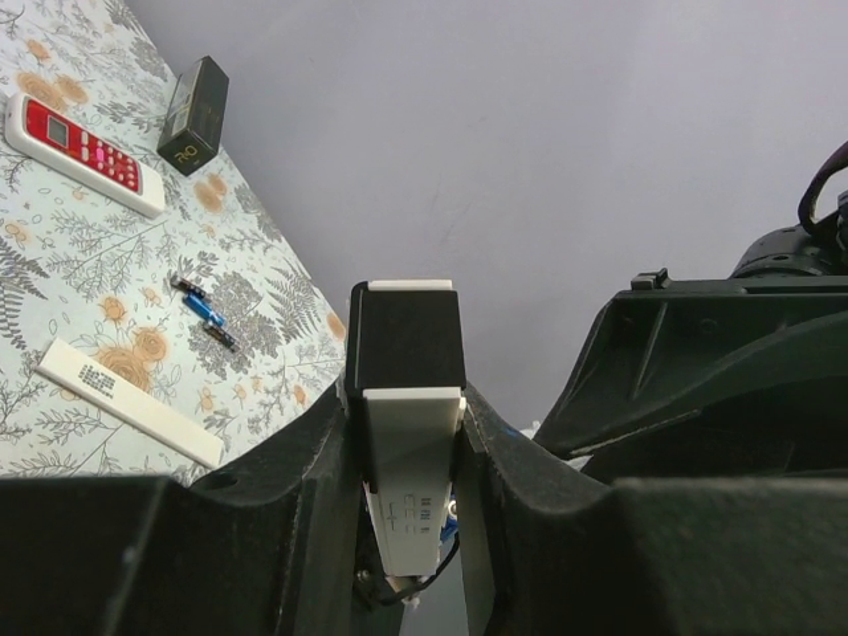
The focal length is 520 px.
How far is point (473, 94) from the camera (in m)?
0.671
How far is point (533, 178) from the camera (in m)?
0.697
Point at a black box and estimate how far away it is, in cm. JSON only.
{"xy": [190, 139], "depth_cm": 54.2}
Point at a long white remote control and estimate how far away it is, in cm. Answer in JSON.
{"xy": [45, 135], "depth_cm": 40.1}
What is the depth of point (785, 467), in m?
0.175
